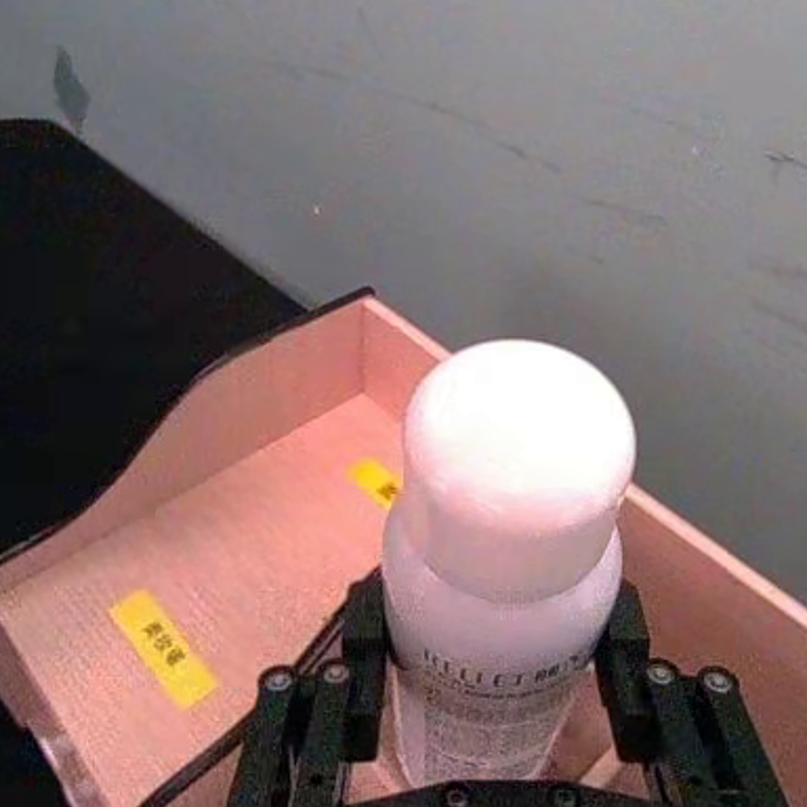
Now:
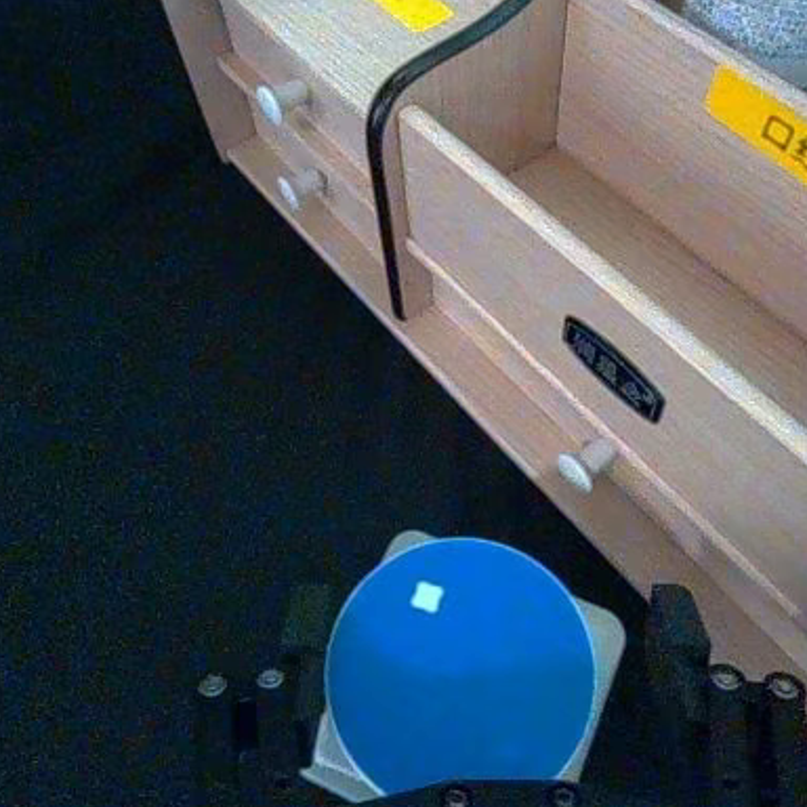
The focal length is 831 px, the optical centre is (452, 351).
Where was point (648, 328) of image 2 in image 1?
out of view
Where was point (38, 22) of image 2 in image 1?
out of view
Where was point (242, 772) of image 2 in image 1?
on the gripper
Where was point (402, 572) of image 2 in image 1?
out of view
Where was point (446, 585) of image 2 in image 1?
out of view
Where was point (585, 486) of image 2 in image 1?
out of view
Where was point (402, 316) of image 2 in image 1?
out of view
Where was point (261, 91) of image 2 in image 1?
[41, 742]
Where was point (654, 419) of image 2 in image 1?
out of view
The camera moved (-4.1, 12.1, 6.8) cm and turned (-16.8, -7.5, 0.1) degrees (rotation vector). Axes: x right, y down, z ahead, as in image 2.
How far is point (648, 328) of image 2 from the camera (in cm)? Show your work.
Same point in image 1: out of view, so can't triangulate
Depth ≈ 16.5 cm
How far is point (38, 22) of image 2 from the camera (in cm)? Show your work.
Same point in image 1: out of view, so can't triangulate
Depth ≈ 37.2 cm
